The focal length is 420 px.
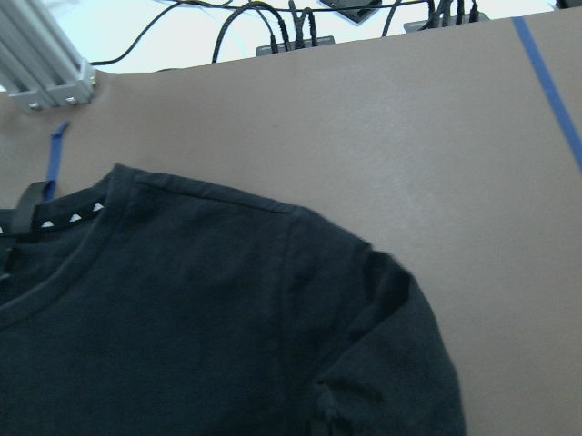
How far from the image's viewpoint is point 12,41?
0.303 meters

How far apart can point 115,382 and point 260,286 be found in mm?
108

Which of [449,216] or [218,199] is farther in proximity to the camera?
[218,199]

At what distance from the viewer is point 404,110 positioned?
330mm

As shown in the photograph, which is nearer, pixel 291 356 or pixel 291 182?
pixel 291 356

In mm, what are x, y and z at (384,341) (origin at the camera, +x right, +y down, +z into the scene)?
(48, 64, 218)

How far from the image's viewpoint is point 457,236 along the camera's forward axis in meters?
0.281

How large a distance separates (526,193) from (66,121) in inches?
14.45

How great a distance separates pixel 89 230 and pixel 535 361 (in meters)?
0.304

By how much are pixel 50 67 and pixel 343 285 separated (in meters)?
0.280

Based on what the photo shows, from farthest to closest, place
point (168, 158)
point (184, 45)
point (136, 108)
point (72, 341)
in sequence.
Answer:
1. point (184, 45)
2. point (136, 108)
3. point (168, 158)
4. point (72, 341)

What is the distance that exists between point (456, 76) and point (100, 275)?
1.023ft

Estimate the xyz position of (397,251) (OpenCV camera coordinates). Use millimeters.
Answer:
(71, 23, 282)

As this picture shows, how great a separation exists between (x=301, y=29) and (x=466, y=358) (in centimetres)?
36.1

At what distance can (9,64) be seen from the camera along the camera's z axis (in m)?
0.322

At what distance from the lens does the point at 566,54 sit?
33.7 centimetres

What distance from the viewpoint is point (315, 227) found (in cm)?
28.8

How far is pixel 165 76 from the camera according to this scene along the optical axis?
373mm

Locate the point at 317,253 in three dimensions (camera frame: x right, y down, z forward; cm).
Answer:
(1.7, 2.5, 28.1)

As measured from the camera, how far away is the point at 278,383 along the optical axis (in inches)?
9.88

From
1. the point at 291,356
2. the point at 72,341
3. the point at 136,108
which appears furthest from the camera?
the point at 136,108

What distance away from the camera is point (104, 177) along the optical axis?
1.076ft
